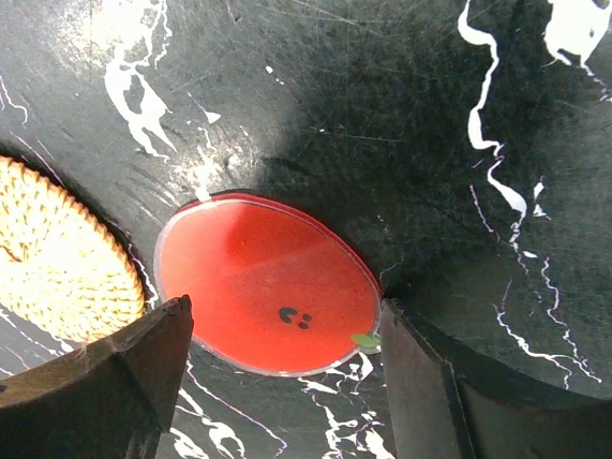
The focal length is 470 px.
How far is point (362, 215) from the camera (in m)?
0.130
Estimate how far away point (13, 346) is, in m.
0.258
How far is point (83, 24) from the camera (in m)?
0.117
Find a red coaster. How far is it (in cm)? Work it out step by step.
Position in the image: (278, 282)
Edge pixels: (180, 211), (346, 359)
Size in the image = √((346 − 180)² + (359 − 211)²) = 222 px
True size ≈ 8.0 cm
Distance = focal length × true size / size in the image = 470 × 8.0 / 222 = 16.9 cm
